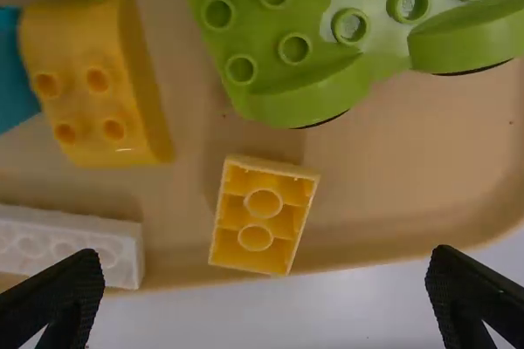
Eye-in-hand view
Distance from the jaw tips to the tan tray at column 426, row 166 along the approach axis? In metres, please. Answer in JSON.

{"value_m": 0.048}

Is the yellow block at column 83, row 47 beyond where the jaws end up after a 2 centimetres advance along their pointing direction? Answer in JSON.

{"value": true}

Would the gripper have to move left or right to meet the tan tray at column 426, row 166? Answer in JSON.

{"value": "right"}

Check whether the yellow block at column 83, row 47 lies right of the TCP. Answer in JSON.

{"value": false}

